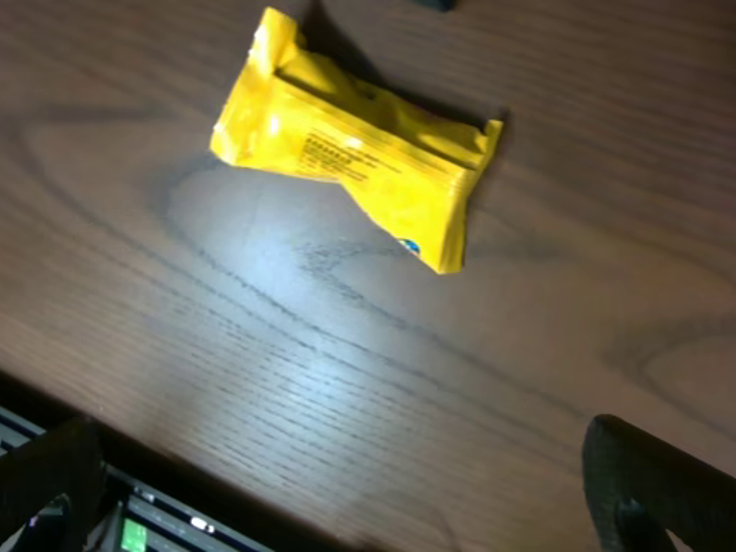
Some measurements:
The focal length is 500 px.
> Say how far the spot at pixel <453, 302> is from the spot at pixel <131, 126>.
(A) 122 millimetres (B) 181 millimetres
B
> Which is nearer to us in this shot, the spot at pixel <466, 238> or the spot at pixel <650, 468>?
(A) the spot at pixel <650, 468> (B) the spot at pixel <466, 238>
A
> For my depth test, please say which of the spot at pixel <554, 439> and the spot at pixel <526, 154> is the farther object.
(A) the spot at pixel <526, 154> (B) the spot at pixel <554, 439>
B
> Estimate the distance between the camera and the spot at pixel <445, 512>.
(A) 262 millimetres (B) 159 millimetres
A
> Can you tell how far the spot at pixel <131, 126> is from the camera?
(A) 151 millimetres (B) 243 millimetres (C) 58 millimetres (D) 93 millimetres
B
> how far away is the spot at pixel <453, 302> from the camera in this shot
(A) 466 millimetres (B) 230 millimetres
B
> What distance is there between the spot at pixel <526, 154> and the spot at pixel <466, 238>?
(A) 26 millimetres (B) 68 millimetres (C) 42 millimetres
C
